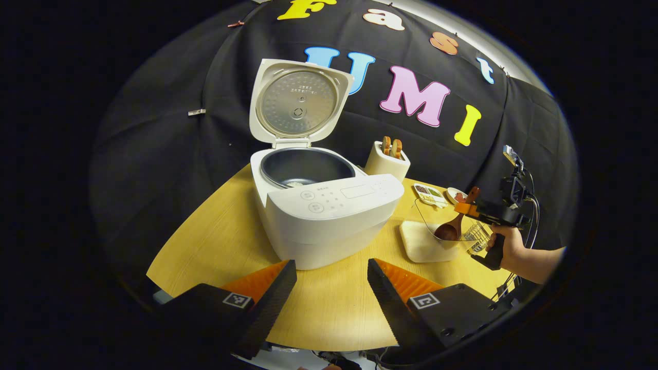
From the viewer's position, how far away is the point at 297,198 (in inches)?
7.38

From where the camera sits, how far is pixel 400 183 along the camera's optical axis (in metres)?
0.267

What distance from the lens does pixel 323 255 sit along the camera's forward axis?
236 millimetres

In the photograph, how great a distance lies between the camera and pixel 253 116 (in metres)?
0.303

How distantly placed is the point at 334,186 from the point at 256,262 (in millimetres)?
232

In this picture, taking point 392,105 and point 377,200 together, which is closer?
point 377,200

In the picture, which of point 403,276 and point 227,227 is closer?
point 403,276

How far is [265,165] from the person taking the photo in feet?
1.060

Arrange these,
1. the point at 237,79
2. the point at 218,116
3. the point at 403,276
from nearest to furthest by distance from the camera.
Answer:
the point at 403,276 → the point at 237,79 → the point at 218,116

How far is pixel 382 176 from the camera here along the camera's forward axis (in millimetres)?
265

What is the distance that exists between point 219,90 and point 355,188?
868 mm

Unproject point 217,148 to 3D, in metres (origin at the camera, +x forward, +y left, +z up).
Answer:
(0.689, 0.600, 0.243)

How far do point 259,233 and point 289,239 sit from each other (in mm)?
179

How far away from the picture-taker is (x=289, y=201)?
182 millimetres

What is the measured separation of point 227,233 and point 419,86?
979 millimetres

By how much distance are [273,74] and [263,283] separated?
0.392m

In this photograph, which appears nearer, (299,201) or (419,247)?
(299,201)

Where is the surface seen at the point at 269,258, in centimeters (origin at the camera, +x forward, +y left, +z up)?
(28.7, 12.4, -15.8)

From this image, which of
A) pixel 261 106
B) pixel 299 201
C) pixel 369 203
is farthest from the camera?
pixel 261 106

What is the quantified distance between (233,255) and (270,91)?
1.317 ft

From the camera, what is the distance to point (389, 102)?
625 mm

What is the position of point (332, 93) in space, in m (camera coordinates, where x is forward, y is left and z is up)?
(0.353, -0.004, 0.276)

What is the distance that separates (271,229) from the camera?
0.745ft
